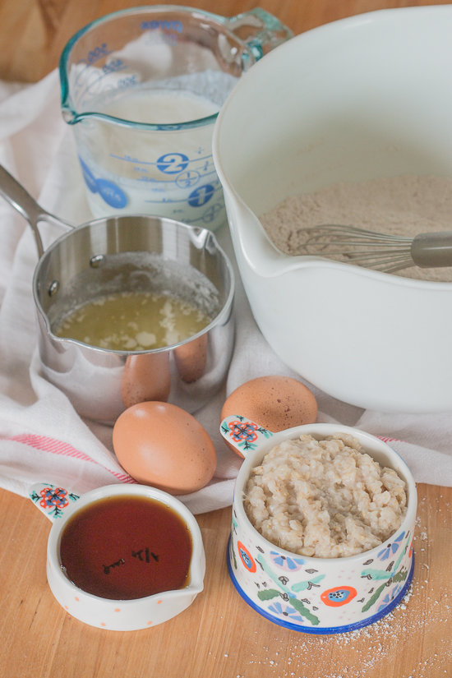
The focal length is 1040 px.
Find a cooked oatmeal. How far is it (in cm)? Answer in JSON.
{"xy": [325, 497], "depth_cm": 49.4}
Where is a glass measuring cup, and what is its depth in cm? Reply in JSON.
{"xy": [157, 105], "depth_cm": 69.1}
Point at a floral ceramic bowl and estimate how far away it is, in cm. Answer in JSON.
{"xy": [315, 577], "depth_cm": 47.1}
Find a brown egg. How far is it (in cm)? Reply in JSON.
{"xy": [164, 448], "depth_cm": 53.3}
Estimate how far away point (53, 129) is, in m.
0.768
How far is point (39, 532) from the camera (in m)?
0.544
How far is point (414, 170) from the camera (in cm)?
67.1
